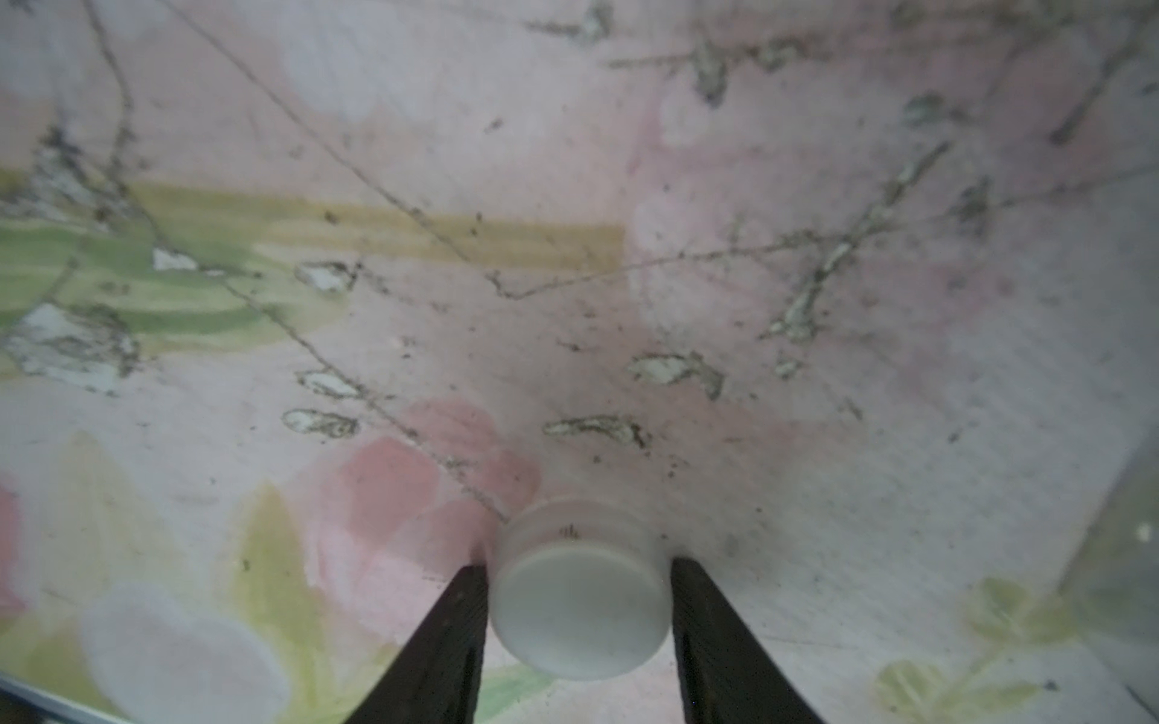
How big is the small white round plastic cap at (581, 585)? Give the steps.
Real size: about 3.7 cm
Edges: (581, 502), (581, 680)
Size in pixels = 680 - 502 = 178 px
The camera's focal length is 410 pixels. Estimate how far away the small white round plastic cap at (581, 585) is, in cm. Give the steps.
Depth = focal length * real size / size in pixels = 410 * 3.7 / 178 = 8.5 cm
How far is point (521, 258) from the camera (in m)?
0.070
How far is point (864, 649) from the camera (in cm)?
10.3
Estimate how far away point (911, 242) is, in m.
0.066
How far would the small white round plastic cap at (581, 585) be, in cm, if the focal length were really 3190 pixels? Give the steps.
Depth = focal length * real size / size in pixels = 3190 * 3.7 / 178 = 66.3 cm
